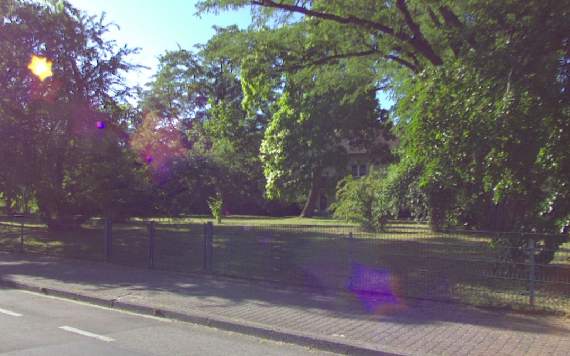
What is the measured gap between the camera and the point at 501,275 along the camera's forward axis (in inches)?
354

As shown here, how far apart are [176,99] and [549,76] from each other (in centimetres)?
3814

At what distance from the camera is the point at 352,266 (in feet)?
28.8

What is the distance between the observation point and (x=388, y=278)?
9339 millimetres

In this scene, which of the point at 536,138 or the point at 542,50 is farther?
the point at 542,50

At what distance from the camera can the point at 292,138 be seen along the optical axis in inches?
1221

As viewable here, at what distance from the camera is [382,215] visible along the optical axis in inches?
654

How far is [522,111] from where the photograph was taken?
29.2 feet

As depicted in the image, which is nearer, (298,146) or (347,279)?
(347,279)

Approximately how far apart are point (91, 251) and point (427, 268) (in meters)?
8.64

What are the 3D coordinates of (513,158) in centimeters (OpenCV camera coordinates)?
(317, -26, 816)

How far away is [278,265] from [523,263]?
424 cm

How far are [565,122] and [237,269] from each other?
606cm

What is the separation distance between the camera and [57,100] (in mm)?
15364

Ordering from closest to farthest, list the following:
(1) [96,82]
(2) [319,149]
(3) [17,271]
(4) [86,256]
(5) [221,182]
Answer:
(3) [17,271], (4) [86,256], (1) [96,82], (5) [221,182], (2) [319,149]

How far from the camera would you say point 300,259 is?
1104 centimetres

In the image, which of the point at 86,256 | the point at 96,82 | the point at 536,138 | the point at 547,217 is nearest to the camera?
the point at 536,138

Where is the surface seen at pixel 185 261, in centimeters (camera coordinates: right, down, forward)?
(-229, 187, 1190)

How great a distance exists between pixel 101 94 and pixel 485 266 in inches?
446

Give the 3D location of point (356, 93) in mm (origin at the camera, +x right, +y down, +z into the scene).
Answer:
(3655, -4383, 29442)

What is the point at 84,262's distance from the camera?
490 inches

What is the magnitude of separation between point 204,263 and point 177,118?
3570 cm

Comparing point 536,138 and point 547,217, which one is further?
point 547,217
